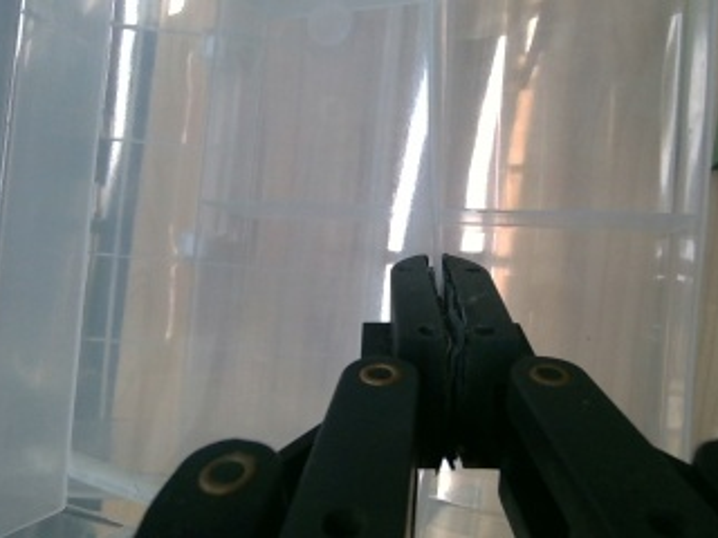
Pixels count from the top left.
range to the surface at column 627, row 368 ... 0.258 meters.
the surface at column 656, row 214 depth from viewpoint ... 0.255 meters.
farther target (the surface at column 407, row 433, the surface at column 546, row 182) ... The surface at column 546, row 182.
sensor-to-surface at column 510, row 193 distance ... 0.286 meters.
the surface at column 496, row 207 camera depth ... 0.289 meters.
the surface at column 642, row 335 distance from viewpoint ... 0.256 meters.
